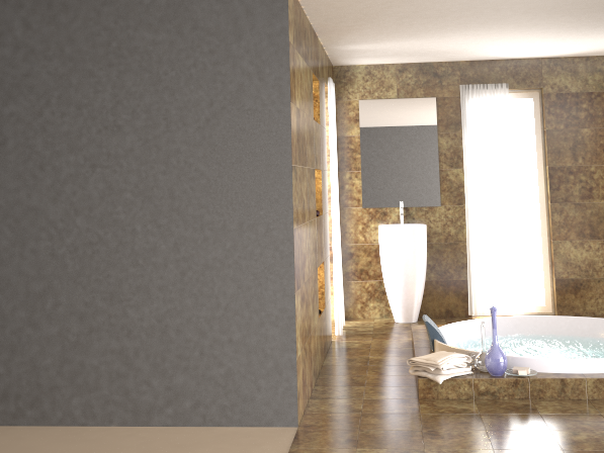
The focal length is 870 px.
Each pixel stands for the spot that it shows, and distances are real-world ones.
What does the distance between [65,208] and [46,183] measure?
190 mm

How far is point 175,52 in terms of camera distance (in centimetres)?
502

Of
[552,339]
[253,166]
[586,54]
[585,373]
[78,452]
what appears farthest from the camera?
[586,54]

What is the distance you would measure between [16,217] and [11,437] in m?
1.19

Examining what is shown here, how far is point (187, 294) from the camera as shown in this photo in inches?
200

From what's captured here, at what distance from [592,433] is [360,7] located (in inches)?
115

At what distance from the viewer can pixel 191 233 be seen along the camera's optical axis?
506 cm

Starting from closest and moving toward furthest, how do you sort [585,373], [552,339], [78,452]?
[78,452] < [585,373] < [552,339]

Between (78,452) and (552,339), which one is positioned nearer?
(78,452)

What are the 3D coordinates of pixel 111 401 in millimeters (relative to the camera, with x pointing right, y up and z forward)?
(-1068, -963, 5158)

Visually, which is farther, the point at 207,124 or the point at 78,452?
the point at 207,124

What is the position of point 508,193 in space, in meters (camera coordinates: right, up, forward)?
(2.01, 0.33, 8.61)

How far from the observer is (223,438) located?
488 centimetres

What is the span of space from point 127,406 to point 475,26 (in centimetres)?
375

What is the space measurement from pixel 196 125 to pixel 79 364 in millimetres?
1500

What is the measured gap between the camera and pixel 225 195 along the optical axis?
16.5 ft

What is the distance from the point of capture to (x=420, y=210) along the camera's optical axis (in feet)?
28.6

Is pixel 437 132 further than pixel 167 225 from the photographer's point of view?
Yes

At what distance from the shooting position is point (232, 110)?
5.00m

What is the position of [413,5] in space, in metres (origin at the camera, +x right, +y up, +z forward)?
(0.75, 1.48, 5.76)

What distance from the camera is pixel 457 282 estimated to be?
343 inches

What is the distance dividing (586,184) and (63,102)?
17.7 feet

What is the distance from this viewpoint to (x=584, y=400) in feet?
17.9
